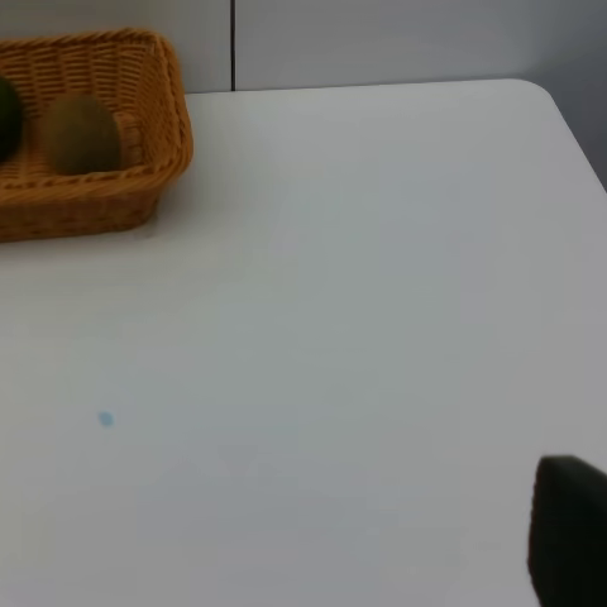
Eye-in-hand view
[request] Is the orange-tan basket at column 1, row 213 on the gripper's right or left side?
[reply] Left
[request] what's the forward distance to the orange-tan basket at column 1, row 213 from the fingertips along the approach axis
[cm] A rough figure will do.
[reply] 40 cm
